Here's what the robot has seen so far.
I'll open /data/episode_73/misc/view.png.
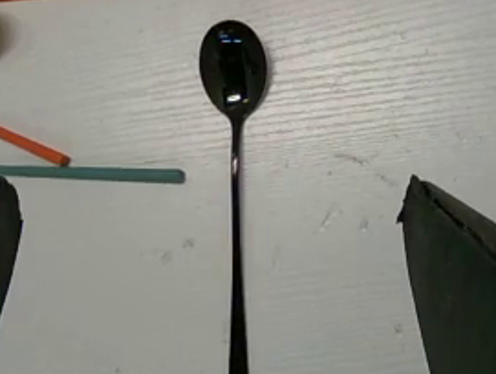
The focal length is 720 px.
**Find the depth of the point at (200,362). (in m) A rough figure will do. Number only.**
0.41

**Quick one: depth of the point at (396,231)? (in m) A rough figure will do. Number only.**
0.39

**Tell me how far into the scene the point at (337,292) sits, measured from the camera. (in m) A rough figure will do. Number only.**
0.39

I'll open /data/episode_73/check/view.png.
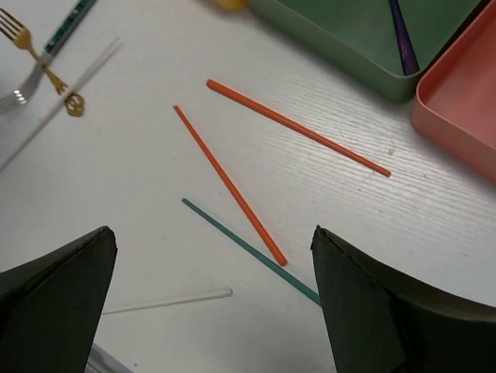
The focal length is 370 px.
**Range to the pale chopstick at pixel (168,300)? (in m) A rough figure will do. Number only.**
0.35

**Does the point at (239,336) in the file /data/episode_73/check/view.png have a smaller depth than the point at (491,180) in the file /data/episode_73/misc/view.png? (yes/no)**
Yes.

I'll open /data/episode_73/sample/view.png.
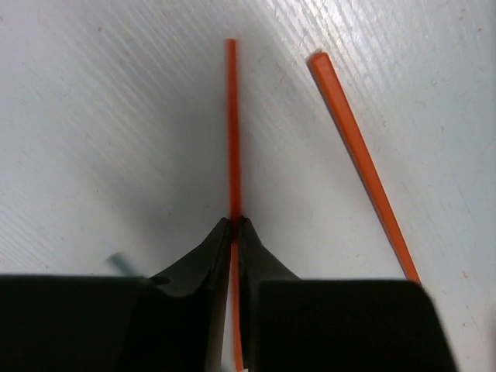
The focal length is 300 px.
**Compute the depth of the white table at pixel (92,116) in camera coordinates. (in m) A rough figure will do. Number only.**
0.13

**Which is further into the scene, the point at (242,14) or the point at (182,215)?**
point at (182,215)

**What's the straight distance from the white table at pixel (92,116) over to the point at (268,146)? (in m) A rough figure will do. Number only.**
0.08

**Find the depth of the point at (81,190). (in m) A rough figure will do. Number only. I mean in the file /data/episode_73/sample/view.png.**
0.14

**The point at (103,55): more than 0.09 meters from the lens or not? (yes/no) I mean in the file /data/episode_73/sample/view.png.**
Yes.

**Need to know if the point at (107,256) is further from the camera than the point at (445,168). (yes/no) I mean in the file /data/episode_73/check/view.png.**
No.

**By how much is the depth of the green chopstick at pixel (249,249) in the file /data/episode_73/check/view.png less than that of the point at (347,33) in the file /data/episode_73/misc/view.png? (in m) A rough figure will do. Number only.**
0.07

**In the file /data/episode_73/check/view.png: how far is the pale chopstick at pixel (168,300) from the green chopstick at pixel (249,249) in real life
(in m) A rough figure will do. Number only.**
0.10

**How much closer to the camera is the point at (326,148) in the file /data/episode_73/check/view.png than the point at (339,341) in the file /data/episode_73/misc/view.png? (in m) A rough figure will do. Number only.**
0.07

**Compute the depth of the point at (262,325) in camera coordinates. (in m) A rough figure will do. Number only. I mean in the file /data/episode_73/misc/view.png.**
0.40

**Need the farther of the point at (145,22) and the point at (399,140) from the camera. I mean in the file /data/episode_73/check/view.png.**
point at (145,22)

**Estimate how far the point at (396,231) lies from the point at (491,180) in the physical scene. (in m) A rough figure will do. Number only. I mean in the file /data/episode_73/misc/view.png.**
0.06

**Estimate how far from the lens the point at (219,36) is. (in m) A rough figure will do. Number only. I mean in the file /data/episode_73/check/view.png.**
0.36

